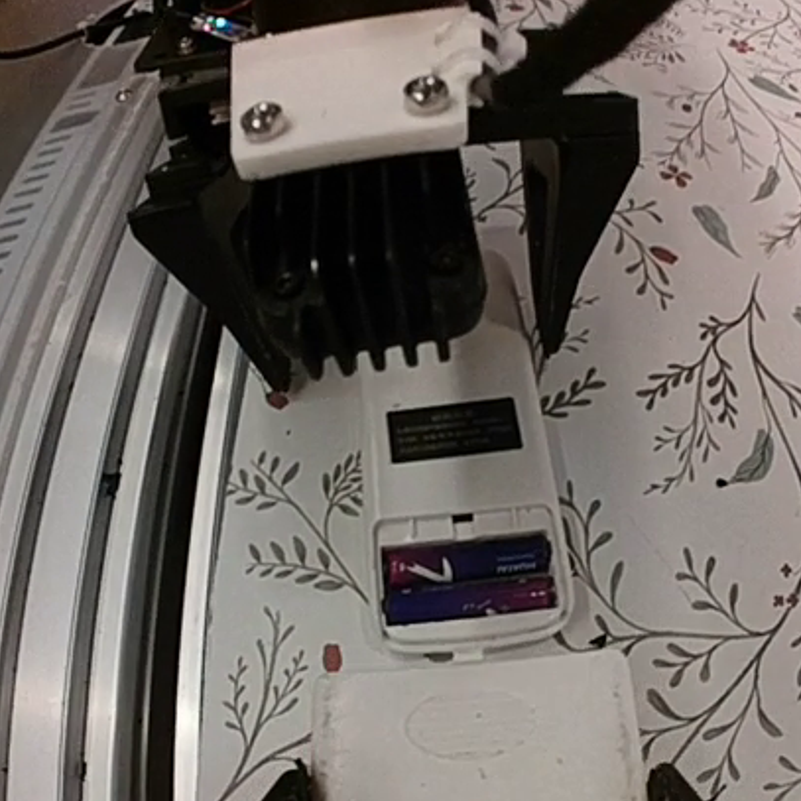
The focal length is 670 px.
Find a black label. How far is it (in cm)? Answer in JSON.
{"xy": [465, 430], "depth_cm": 19.1}
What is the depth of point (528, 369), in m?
0.202
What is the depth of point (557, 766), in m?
0.087
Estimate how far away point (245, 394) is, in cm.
21.7
